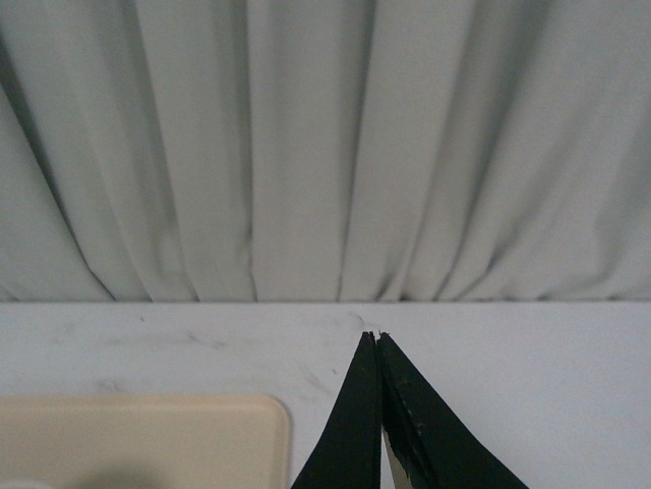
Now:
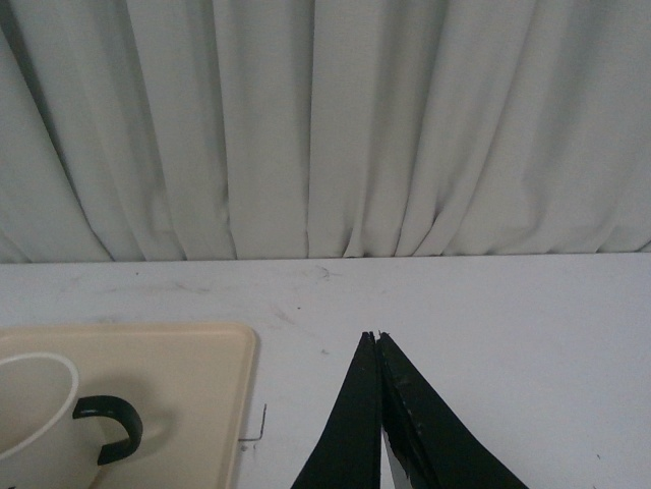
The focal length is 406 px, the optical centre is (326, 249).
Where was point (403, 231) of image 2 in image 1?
[451, 276]
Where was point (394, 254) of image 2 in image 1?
[437, 298]
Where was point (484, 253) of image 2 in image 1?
[538, 298]
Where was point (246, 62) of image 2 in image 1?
[284, 85]
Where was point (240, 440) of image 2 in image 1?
out of view
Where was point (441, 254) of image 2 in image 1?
[490, 299]
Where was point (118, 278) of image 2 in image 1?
[120, 325]
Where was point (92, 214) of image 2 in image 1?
[89, 252]
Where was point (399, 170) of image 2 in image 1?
[455, 211]
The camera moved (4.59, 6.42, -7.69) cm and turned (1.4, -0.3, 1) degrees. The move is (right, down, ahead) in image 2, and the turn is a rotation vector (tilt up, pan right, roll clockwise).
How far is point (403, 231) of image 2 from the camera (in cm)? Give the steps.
Same point in image 1: (451, 276)
Lens distortion: small
Without the rotation = (451, 276) rotated by (-1.4, 0.3, -1) degrees = (454, 284)
Shift in y = 284 - 231 = 53 px
Pixels from centre = 284 - 249 = 35 px
Depth = (focal length * move down - pixels from centre * move ahead) / shift = (406 * 6.42 - 35 * (-7.69)) / 53 = (2606.52 - (-269.15)) / 53 = 2875.67 / 53 = 54.3 cm
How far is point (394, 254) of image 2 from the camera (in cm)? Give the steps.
Same point in image 1: (437, 298)
Lens distortion: small
Without the rotation = (437, 298) rotated by (-1.4, 0.3, -1) degrees = (441, 306)
Shift in y = 306 - 254 = 52 px
Pixels from centre = 306 - 249 = 57 px
Depth = (focal length * move down - pixels from centre * move ahead) / shift = (406 * 6.42 - 57 * (-7.69)) / 52 = (2606.52 - (-438.33)) / 52 = 3044.85 / 52 = 58.6 cm
